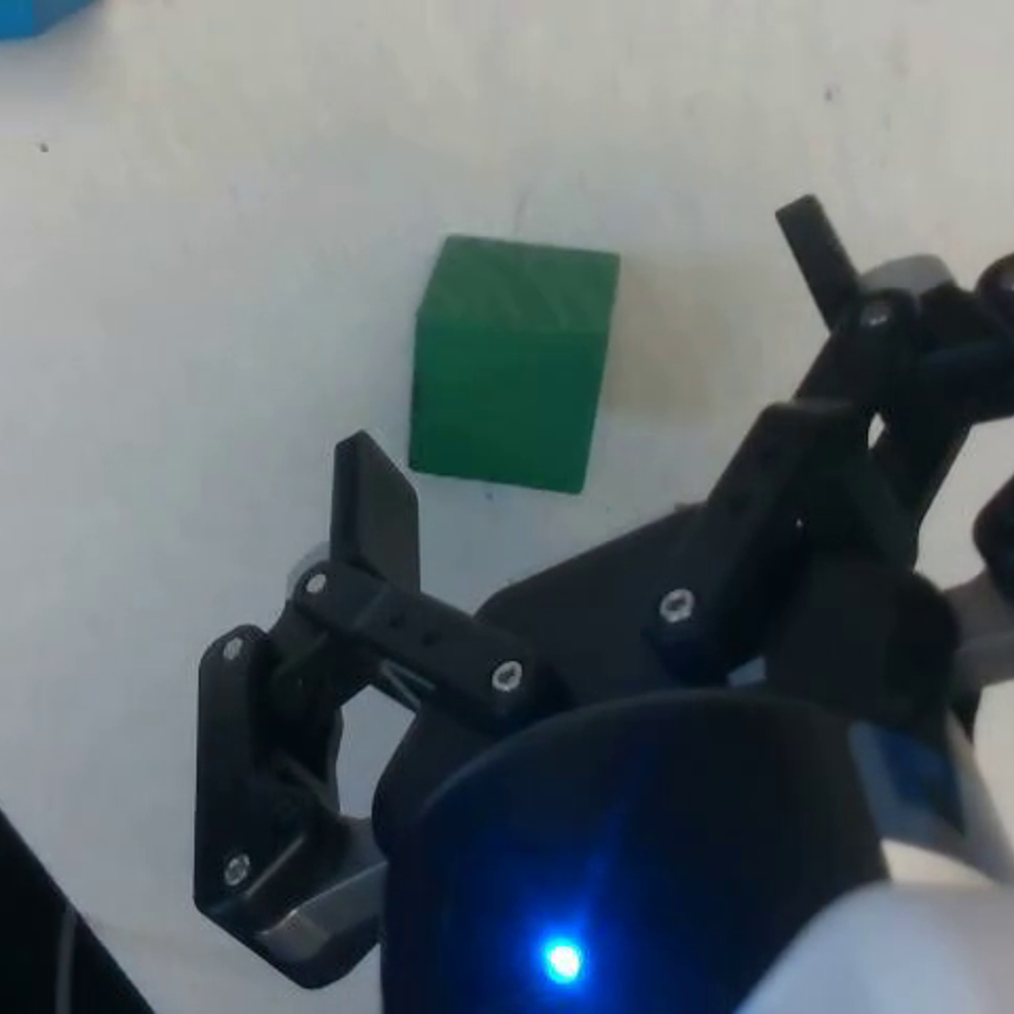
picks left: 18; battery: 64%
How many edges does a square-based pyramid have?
A square-based pyramid has eight edges.
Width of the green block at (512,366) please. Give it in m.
~0.048 metres
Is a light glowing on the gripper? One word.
Yes
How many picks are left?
There are 18 picks left.
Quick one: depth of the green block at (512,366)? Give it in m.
~0.326 metres
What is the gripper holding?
The gripper isn't holding anything.
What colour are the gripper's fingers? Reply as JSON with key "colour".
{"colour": "black"}
